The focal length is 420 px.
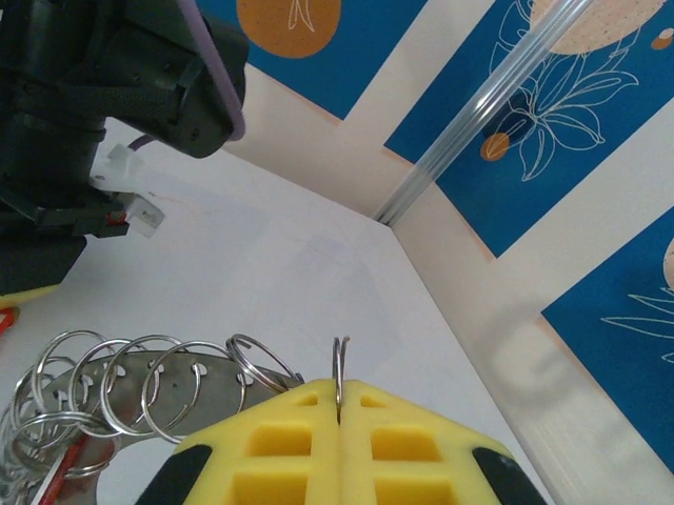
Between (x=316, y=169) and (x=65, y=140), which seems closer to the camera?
(x=65, y=140)

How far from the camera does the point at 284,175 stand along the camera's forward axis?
81.6cm

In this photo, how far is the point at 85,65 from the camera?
202 millimetres

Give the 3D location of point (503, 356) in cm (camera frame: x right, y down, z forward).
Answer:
(26.9, 16.5, 65.7)

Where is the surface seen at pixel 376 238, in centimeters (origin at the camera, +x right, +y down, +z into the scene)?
(8.0, -2.7, 80.0)

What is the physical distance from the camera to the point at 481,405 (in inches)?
22.74

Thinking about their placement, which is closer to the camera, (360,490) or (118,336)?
(360,490)

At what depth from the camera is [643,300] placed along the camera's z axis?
532 mm

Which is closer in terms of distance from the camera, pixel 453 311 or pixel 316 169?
pixel 453 311

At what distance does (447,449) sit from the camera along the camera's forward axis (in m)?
0.063

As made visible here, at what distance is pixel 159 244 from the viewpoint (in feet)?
1.380

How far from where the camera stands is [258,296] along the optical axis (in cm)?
45.8

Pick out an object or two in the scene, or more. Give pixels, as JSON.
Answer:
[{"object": "keyring", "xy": [106, 394]}]

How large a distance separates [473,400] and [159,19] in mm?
569

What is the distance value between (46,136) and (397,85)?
650 millimetres

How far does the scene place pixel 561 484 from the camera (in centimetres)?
54.2

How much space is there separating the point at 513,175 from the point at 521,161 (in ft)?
0.090

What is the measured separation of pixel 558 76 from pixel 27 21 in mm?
784
